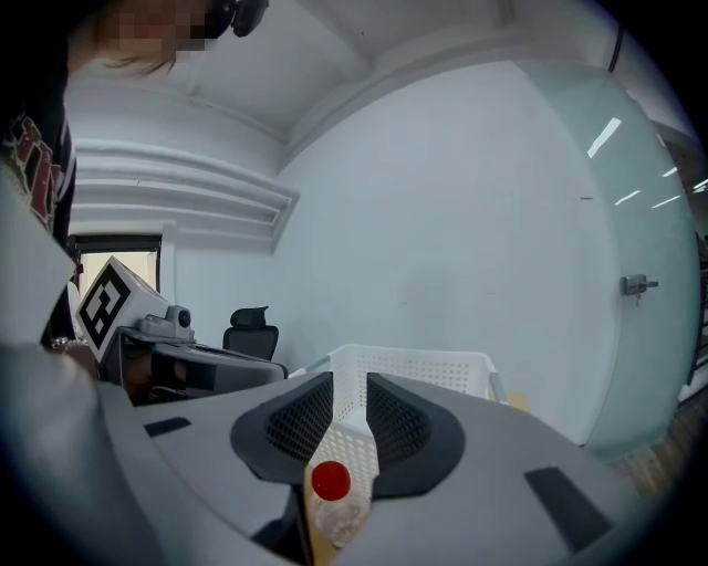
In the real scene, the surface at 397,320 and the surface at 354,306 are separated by 11.5 inches, point to point.
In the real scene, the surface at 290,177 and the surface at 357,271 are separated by 48.2 inches, point to point.
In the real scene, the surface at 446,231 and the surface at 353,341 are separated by 33.7 inches, point to point.
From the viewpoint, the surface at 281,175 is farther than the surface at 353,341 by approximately 15.7 inches.
